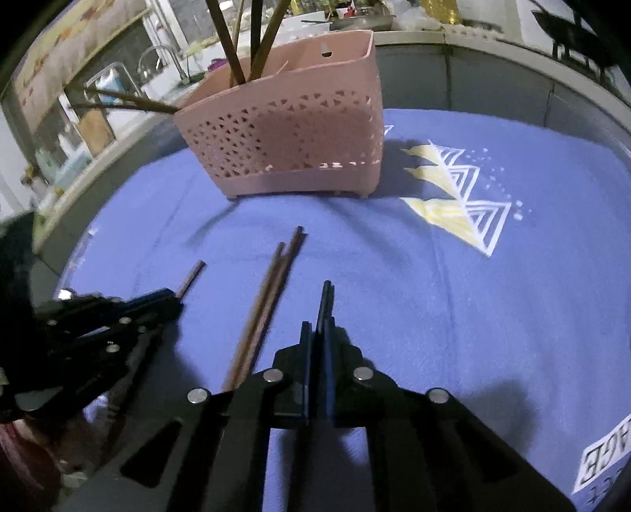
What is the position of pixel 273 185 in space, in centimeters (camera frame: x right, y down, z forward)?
(-3.7, -7.1, 19.5)

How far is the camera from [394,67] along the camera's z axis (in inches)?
18.72

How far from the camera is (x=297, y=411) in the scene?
0.225 ft

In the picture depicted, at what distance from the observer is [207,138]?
161mm

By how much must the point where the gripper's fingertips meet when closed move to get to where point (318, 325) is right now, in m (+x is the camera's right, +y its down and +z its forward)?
(0.000, -0.006, 0.000)

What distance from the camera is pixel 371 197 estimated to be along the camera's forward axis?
17.7cm

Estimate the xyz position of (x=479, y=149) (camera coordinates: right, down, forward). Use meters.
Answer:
(0.167, -0.124, 0.186)

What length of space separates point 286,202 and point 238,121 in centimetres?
7.8

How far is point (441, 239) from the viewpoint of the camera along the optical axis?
142 millimetres

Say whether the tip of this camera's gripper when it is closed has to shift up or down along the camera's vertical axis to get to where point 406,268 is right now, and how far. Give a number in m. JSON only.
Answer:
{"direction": "up", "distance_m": 0.037}

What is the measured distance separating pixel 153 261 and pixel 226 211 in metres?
0.094

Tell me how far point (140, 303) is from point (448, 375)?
19.6 centimetres

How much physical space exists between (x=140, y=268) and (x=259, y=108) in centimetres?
19.9

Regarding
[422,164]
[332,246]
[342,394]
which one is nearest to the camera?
[342,394]

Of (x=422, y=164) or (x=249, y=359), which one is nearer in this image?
(x=249, y=359)

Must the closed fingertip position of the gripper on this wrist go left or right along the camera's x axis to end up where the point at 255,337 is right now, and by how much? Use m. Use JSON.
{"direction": "left", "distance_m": 0.038}

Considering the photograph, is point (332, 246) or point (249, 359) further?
point (332, 246)

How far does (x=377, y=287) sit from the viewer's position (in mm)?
137

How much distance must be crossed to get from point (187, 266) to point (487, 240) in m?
0.231

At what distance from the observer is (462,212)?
0.148 meters

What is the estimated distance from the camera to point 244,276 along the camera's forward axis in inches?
6.54

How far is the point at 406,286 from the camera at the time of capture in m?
0.132

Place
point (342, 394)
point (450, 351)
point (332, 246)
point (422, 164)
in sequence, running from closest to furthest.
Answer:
point (342, 394) < point (450, 351) < point (332, 246) < point (422, 164)

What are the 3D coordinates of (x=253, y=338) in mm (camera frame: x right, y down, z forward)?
(-38, 41, 137)

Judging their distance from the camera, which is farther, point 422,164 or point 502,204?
point 422,164

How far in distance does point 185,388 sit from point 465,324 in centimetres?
17.5

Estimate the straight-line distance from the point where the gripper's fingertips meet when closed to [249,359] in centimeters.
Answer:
4.3
